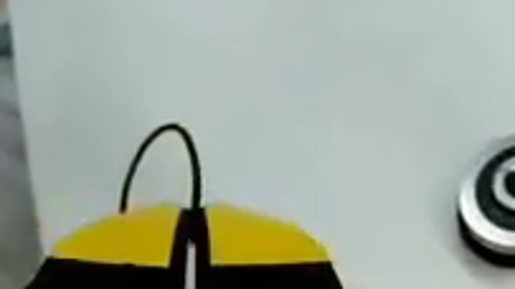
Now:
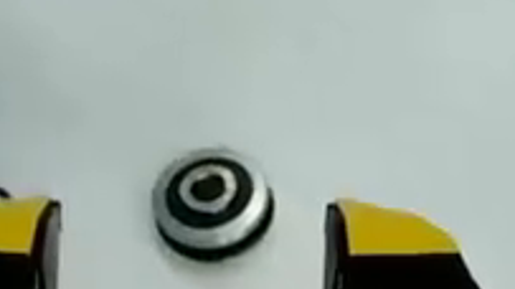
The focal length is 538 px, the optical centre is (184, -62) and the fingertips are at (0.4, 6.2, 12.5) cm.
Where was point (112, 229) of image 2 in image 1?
[403, 244]
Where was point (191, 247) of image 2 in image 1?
[504, 253]
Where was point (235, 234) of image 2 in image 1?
out of view
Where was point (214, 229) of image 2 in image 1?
out of view
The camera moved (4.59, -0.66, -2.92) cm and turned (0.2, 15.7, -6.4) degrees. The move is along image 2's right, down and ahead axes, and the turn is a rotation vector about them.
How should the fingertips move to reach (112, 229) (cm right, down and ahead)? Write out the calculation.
In image 1: (403, 244)
Lens distortion: too large to triangulate
Estimated depth: about 18.5 cm
Right of the camera: about -2.8 cm
Down from the camera: about 11.3 cm
Offset = (right, down, depth) - fingertips = (-2.8, 11.3, 18.5) - (0.4, 6.2, 12.5) = (-3.2, 5.1, 6.0) cm
If I closed now, would that point be between the fingertips? no
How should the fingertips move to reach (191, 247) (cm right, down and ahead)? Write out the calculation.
In image 1: (504, 253)
Lens distortion: too large to triangulate
Estimated depth: about 15.9 cm
Right of the camera: about 0.2 cm
Down from the camera: about 10.3 cm
Offset = (right, down, depth) - fingertips = (0.2, 10.3, 15.9) - (0.4, 6.2, 12.5) = (-0.2, 4.1, 3.4) cm
If I closed now, would that point be between the fingertips? no
